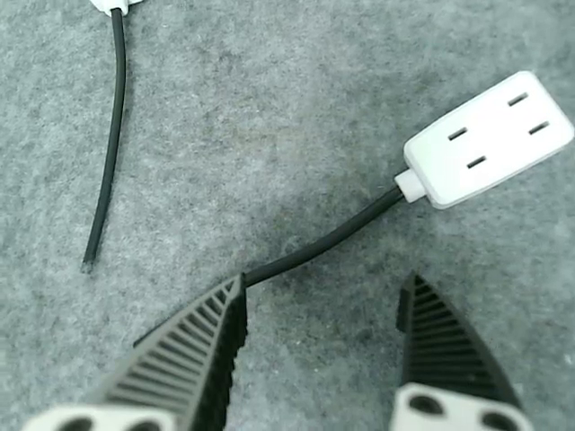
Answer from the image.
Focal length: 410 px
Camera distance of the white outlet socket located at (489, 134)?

Roughly 13.4 cm from the viewpoint.

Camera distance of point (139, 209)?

Roughly 16.6 cm from the viewpoint.

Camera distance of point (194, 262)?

Roughly 16.3 cm from the viewpoint.

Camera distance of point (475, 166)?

Roughly 13.4 cm from the viewpoint.

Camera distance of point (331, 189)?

Roughly 15.6 cm from the viewpoint.

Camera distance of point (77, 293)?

Roughly 17.0 cm from the viewpoint.

